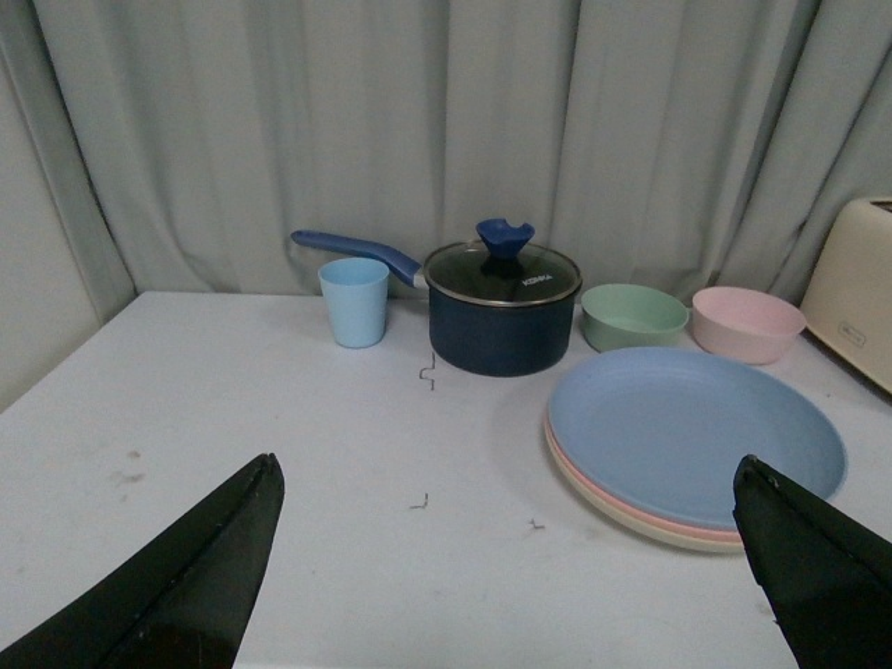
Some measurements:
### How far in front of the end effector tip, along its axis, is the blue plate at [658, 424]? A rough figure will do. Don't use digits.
Thirty-two centimetres

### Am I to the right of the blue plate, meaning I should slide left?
No

